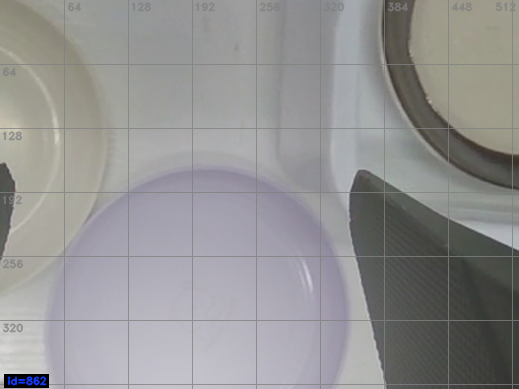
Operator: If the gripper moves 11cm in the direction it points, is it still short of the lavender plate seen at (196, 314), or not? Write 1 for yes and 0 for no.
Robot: 0
